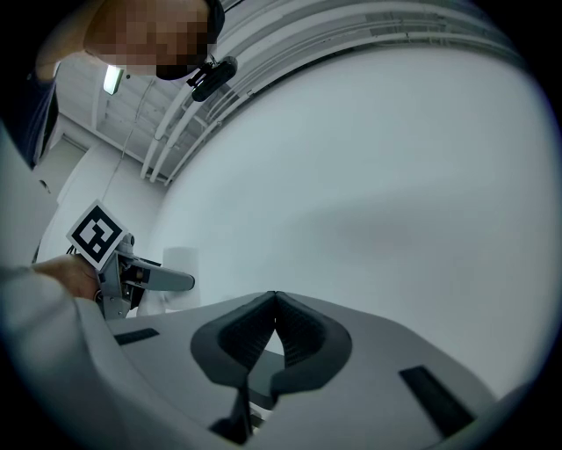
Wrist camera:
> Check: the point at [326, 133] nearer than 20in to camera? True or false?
true
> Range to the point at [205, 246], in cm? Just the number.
36.8
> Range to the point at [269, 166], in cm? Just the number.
33.6
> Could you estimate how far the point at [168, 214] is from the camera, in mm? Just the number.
871
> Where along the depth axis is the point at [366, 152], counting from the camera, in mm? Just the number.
200
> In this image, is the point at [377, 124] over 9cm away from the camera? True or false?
true
